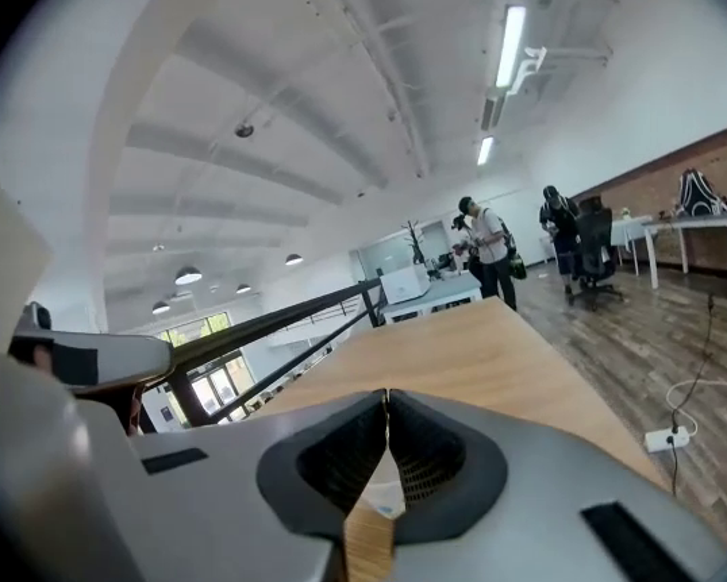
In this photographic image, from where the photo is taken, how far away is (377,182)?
16.692ft

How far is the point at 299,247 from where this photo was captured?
696.8cm

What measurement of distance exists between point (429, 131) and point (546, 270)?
12.340 feet

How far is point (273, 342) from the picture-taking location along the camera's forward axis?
7814 mm

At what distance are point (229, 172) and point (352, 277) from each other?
4.332 m

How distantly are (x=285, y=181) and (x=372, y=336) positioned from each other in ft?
14.080

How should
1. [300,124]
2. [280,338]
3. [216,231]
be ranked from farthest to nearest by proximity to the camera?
[280,338]
[216,231]
[300,124]

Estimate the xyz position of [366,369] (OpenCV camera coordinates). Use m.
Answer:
(0.008, 0.279, 0.700)

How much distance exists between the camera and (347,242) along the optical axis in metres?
6.435

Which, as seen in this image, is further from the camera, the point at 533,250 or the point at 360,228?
the point at 360,228

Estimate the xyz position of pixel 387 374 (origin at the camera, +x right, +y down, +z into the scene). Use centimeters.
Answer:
(7.0, 26.2, 60.4)

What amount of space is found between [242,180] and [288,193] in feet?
4.152

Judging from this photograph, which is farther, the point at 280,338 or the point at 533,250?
the point at 280,338

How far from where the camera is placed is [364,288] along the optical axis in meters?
1.728

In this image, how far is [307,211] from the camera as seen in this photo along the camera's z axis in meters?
5.949

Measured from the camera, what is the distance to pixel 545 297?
7.418ft

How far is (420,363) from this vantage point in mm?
588

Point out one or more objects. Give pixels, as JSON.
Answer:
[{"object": "cup", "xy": [380, 500]}]
